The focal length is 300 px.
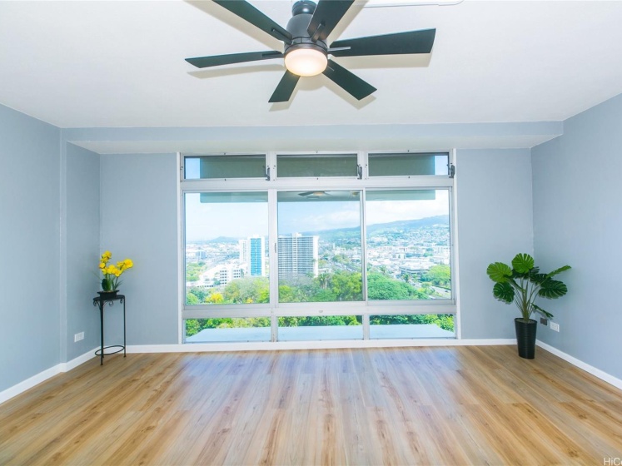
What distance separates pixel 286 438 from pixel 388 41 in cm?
263

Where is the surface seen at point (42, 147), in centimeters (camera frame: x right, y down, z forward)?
(-283, -90, 329)

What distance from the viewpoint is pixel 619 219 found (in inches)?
105

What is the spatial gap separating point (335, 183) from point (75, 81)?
2.79 meters

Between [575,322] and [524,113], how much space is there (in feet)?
7.77

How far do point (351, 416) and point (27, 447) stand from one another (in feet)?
7.77

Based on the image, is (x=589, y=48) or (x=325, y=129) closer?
(x=589, y=48)

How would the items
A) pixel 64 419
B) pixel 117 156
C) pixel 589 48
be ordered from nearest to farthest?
1. pixel 589 48
2. pixel 64 419
3. pixel 117 156

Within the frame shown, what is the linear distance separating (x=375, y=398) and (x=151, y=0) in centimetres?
328

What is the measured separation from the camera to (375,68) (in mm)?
2312

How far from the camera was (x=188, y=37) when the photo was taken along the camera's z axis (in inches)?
77.4

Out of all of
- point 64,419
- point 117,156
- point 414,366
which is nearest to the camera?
point 64,419

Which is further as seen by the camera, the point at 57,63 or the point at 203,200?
the point at 203,200

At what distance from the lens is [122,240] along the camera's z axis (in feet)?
13.2

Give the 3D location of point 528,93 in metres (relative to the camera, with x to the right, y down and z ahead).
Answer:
(2.01, -1.29, 2.67)

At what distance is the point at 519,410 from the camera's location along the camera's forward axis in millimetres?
2422

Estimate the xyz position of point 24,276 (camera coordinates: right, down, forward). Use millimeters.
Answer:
(-2795, 427, 3053)

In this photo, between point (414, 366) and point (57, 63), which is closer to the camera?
point (57, 63)

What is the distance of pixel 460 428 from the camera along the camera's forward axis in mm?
2224

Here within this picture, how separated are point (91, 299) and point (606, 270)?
18.8ft

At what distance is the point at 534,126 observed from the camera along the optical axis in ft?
10.9

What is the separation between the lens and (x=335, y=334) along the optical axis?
4079 mm

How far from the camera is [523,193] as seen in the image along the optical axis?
387 cm
